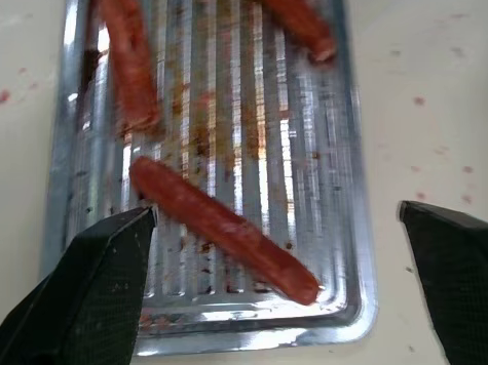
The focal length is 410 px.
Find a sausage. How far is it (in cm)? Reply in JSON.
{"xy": [186, 203], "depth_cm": 16.6}
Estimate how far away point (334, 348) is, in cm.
18.1
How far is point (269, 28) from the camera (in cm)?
20.9
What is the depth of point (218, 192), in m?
0.18
